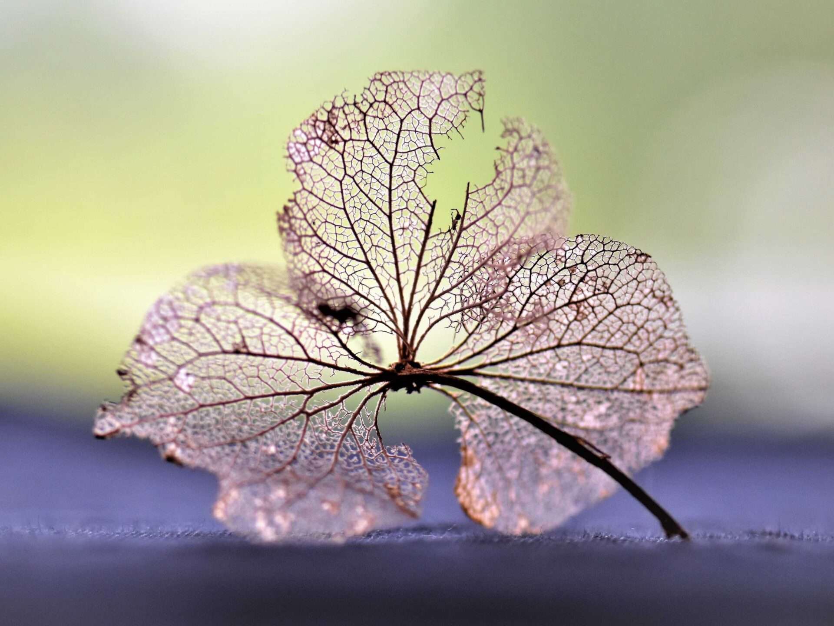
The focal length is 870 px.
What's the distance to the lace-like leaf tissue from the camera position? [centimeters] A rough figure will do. 5 centimetres.
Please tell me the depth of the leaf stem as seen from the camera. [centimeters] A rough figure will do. 5 centimetres.
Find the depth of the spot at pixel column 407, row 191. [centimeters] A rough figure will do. 5 centimetres.
